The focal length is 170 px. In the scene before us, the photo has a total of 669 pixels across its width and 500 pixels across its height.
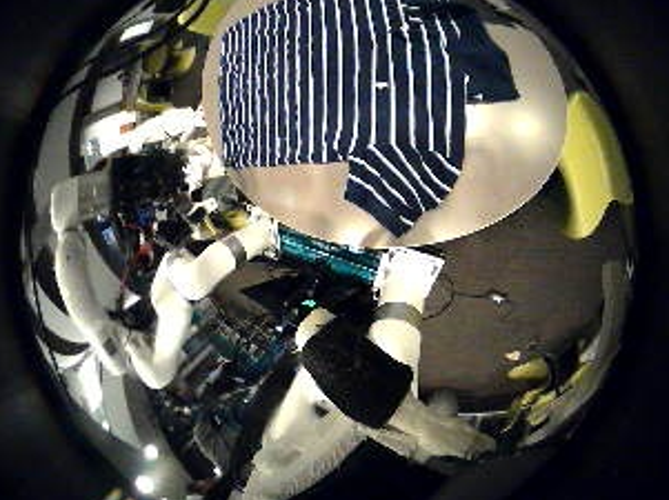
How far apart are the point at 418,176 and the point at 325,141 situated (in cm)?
17.1

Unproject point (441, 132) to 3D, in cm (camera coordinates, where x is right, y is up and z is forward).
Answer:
(14.9, 16.0, 17.4)

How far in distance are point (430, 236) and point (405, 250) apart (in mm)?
96

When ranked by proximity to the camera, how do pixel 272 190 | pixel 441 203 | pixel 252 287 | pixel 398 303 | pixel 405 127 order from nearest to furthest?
pixel 405 127, pixel 441 203, pixel 398 303, pixel 272 190, pixel 252 287

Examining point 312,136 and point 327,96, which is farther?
point 312,136

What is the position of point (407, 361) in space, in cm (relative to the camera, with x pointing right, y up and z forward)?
(10.3, -15.6, 19.9)

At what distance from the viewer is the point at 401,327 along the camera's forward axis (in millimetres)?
246

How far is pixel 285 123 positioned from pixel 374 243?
302 millimetres

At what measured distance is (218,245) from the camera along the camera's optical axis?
1.282ft

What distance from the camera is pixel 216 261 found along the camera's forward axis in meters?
0.369

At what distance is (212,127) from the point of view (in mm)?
352

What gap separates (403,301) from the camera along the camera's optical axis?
296 mm

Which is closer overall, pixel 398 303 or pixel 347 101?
pixel 347 101

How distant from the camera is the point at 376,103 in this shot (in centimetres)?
19.6

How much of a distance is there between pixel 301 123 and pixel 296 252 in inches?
14.71

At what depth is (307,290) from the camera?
1.393ft

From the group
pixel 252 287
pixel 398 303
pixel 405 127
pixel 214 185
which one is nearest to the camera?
pixel 405 127

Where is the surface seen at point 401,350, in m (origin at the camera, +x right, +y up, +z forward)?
(0.097, -0.145, 0.213)

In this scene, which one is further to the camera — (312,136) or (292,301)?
(292,301)

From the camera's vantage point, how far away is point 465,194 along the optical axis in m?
0.212

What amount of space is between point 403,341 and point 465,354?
191.2 centimetres

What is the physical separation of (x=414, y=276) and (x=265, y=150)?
439 millimetres

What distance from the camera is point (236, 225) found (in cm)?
162.3
